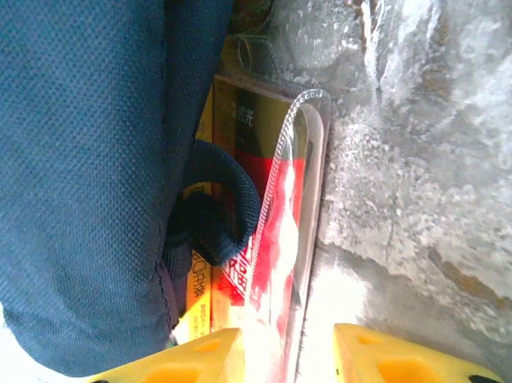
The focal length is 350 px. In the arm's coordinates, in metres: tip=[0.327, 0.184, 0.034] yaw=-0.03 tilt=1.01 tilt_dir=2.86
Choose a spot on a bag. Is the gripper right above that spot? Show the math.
Bag: at (80, 176)
Going straight down, the gripper lands at: (341, 319)
Offset right in the picture: about -0.008 m
Offset up in the picture: about 0.049 m
Picture right, in the arm's axes = (cos(yaw), sin(yaw)) = (cos(-0.03), sin(-0.03)) = (1.000, -0.030)
Picture up, in the arm's axes = (-sin(yaw), cos(yaw)) = (0.030, 1.000)
Move = offset right * picture right + offset up * picture up = -0.008 * (1.000, -0.030) + 0.049 * (0.030, 1.000) = (-0.007, 0.049) m
New position = tip + move = (0.327, 0.184) + (-0.007, 0.049) = (0.320, 0.233) m
Distance to move = sqrt((-0.007)^2 + 0.049^2) = 0.049 m
Lined up (within 0.02 m)? 0.049 >= 0.02, so no
